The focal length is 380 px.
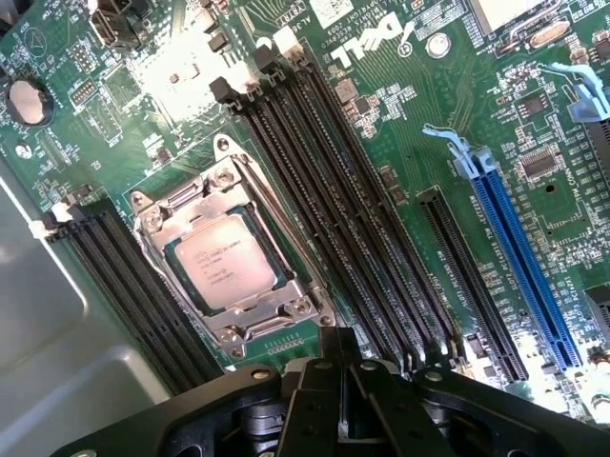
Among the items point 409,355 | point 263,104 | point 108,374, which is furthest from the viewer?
point 108,374

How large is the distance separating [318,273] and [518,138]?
0.313 feet

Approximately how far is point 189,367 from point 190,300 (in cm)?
4.7

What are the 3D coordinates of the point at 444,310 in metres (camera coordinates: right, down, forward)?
(0.061, 0.034, 0.162)

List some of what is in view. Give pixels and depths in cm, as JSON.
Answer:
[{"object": "cpu cover", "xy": [284, 286], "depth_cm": 17.2}]

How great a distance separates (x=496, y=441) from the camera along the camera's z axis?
83mm

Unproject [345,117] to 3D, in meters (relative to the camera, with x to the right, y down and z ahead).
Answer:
(0.016, -0.045, 0.146)

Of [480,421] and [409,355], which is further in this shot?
[409,355]

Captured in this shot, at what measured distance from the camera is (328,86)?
0.143 meters

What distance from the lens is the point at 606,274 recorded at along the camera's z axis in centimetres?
14.2

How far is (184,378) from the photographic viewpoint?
0.217 meters

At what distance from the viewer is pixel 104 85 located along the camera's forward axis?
0.557 feet

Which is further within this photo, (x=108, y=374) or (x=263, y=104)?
(x=108, y=374)

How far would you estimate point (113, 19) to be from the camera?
0.149 m

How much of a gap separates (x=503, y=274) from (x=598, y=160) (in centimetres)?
5.3

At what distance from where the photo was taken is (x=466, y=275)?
5.92 inches

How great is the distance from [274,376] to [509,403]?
0.189 ft

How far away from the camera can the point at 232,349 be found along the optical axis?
0.657 feet
